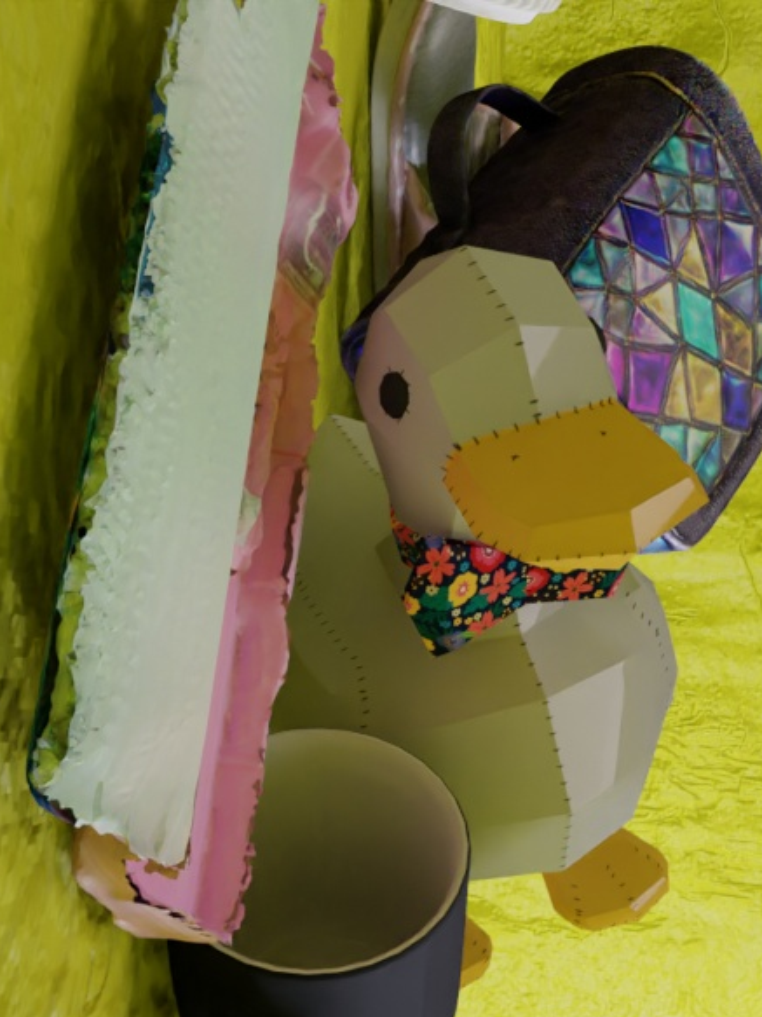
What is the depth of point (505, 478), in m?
0.455
